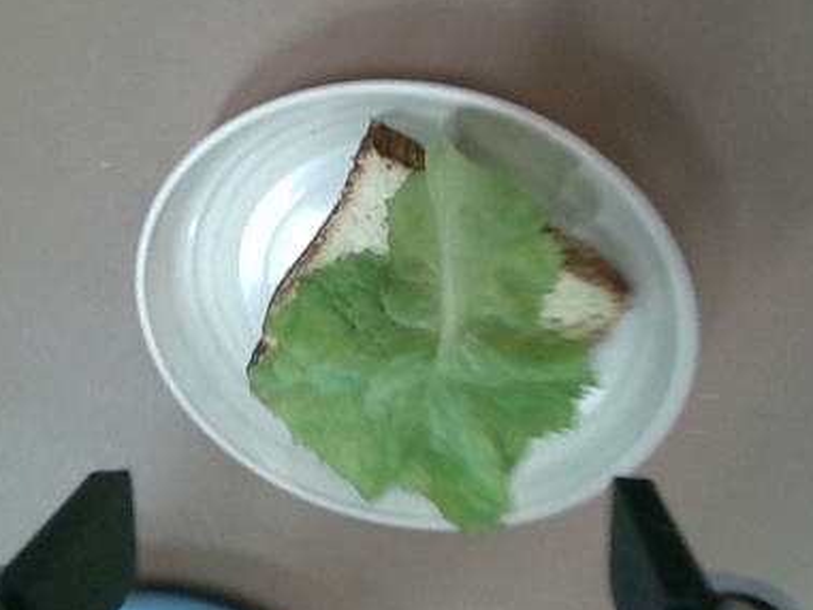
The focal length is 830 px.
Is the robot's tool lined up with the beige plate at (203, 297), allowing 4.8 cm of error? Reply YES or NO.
NO
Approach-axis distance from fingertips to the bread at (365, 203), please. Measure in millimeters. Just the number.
121
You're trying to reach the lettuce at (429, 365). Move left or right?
right
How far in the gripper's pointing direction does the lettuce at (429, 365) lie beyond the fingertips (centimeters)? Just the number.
7.7
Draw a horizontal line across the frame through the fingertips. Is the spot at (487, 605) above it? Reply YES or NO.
NO
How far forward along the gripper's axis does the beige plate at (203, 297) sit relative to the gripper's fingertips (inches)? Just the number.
6.0
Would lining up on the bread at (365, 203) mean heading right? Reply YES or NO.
NO
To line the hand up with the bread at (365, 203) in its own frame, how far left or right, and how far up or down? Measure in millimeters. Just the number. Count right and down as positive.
-11, -43
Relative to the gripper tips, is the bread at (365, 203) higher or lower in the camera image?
higher
